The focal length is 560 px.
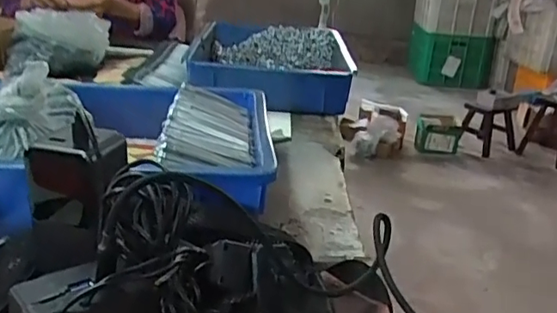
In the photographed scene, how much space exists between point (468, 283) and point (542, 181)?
818 mm

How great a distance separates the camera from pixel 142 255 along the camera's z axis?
351 mm

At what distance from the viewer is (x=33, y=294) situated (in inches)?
12.20

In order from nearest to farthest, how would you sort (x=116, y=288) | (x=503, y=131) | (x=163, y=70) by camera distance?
(x=116, y=288) < (x=163, y=70) < (x=503, y=131)

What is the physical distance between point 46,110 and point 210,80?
30.0 cm

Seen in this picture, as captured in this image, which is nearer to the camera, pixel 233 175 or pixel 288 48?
pixel 233 175

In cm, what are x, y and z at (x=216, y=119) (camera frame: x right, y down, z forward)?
(-6.9, -4.0, 62.4)

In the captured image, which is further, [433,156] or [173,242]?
[433,156]

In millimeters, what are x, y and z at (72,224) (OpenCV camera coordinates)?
(-142, 47, 390)

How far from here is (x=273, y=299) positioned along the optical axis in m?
0.402

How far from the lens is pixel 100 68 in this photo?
1.067 meters

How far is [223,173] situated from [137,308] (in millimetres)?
181

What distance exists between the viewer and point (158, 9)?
4.526 ft

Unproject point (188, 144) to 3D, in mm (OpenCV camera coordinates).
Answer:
(-85, -11, 534)

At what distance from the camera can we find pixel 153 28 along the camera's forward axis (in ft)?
4.281

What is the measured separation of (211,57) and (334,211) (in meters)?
0.635

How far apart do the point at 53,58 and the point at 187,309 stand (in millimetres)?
756

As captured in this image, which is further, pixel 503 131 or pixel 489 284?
pixel 503 131

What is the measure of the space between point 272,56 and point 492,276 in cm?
103.5

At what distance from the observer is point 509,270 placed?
1.719 metres

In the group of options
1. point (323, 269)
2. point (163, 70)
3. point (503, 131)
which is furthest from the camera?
point (503, 131)

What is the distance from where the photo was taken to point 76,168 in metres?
0.375

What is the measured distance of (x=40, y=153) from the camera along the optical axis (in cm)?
38.0
